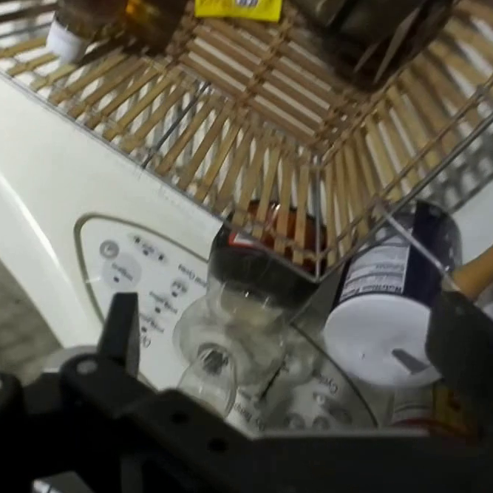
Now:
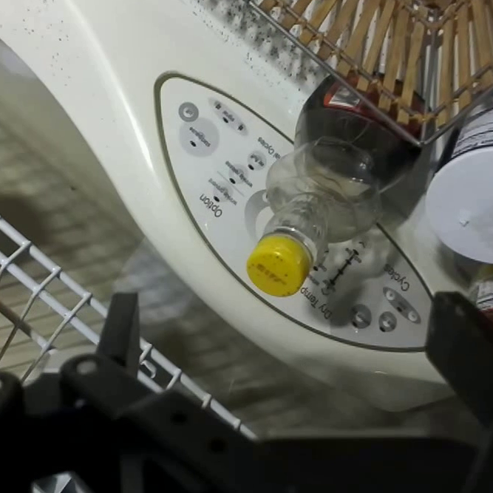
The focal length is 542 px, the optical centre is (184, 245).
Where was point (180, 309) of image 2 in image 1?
hidden
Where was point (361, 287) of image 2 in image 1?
[292, 396]
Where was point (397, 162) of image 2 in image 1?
[300, 294]
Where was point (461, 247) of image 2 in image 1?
[364, 374]
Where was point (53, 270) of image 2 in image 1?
out of view
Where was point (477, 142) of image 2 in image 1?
[359, 287]
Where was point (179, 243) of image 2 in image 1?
hidden
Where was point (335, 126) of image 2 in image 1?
[239, 267]
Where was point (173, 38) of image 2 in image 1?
[89, 181]
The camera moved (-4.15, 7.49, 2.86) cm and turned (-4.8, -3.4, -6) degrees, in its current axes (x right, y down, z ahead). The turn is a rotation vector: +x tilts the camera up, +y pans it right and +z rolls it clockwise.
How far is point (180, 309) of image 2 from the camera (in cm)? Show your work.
Same point in image 1: hidden, so can't triangulate
Depth by eye ≈ 77.3 cm
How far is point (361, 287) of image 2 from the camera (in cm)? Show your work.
Same point in image 1: (292, 396)
Lens distortion: small
Corrected for the turn = (292, 396) rotated by (4.8, 3.4, 6) degrees = (309, 362)
Parallax in y = 362 − 287 = 75 px
Pixels from centre = 362 − 245 = 117 px
Depth = (focal length × move down − pixels from centre × move ahead) / parallax = (542 × 7.49 − 117 × 2.86) / 75 = (4059.58 − 334.62) / 75 = 3724.96 / 75 = 49.7 cm
